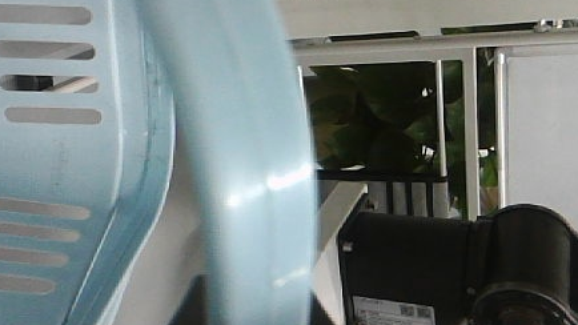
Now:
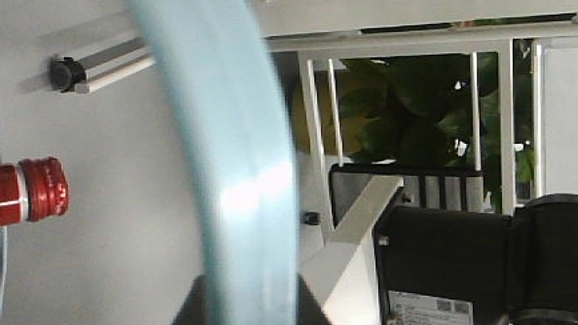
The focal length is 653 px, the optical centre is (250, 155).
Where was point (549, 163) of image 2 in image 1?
[512, 169]
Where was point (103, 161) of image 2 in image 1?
hidden
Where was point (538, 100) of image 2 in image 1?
[502, 107]
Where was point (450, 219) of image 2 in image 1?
[414, 224]
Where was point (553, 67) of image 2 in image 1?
[516, 75]
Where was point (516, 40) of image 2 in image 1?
[479, 49]
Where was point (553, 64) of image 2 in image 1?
[516, 72]
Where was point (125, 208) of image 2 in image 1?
hidden
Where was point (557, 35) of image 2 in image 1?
[518, 43]
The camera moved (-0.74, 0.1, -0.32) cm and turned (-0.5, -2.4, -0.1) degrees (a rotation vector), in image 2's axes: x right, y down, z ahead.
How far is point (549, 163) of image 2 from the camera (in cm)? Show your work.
In image 1: (512, 169)
Lens distortion: small
Without the rotation = (512, 169) rotated by (0.5, 2.4, 0.1) degrees = (544, 164)
Parallax in x = 544 - 549 = -5 px, too small to triangulate
Estimated depth: about 115.4 cm
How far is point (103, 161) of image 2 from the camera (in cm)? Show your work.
In image 1: hidden, so can't triangulate
Estimated depth: about 137.4 cm
